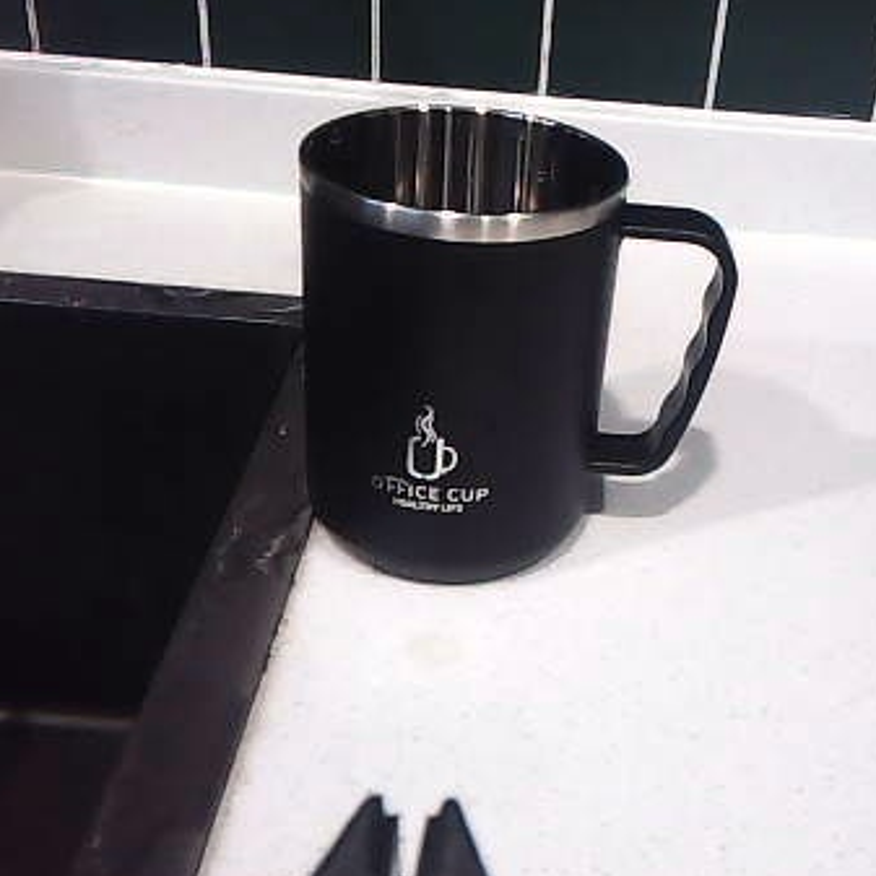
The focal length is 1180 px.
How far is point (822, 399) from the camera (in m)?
0.429
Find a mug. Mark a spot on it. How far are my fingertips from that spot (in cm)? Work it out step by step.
Where the fingertips would meet: pixel (421, 846), depth ≈ 9.6 cm
Mug: pixel (461, 227), depth ≈ 27.1 cm
Forward = object depth - fingertip depth = 27.1 - 9.6 = 17.5 cm
Right of the fingertips ≈ -0.7 cm
Down from the fingertips ≈ -7.4 cm
Straight-line distance = √(forward² + right² + down²) = √(17.5² + (-0.7)² + (-7.4)²) = 19.0 cm
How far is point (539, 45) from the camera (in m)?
0.530
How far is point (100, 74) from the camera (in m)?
0.533
